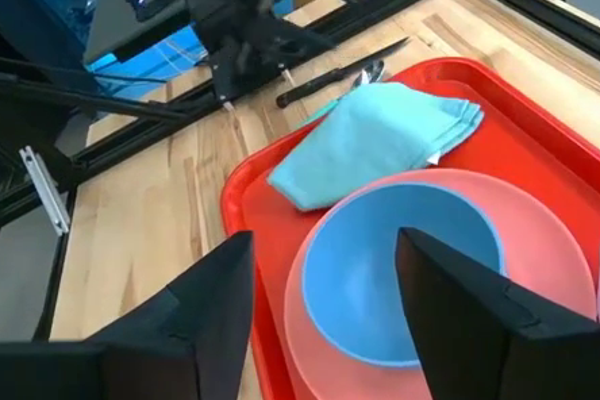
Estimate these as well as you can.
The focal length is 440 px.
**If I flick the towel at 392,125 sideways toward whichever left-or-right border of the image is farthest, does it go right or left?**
left

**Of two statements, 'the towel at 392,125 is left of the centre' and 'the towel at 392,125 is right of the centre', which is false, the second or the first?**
the first

